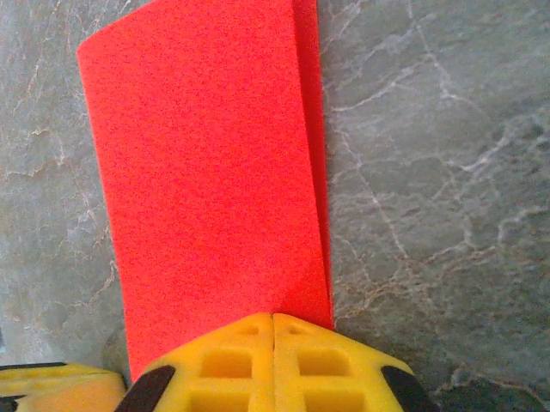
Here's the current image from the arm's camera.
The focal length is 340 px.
The distance between the lens and the surface at (228, 84) is 7.5 cm.
The surface at (283, 193) lies at a distance from the surface at (129, 83) of about 6.0 cm.
The surface at (402, 76) is at a depth of 5.4 cm.
Checking the surface at (129, 83) against the surface at (244, 342), the farther from the camera turns out to be the surface at (129, 83).
The nearer to the camera, of the surface at (466, 78) and the surface at (287, 317), is the surface at (466, 78).
The surface at (283, 193) sits 7.0 cm from the camera.
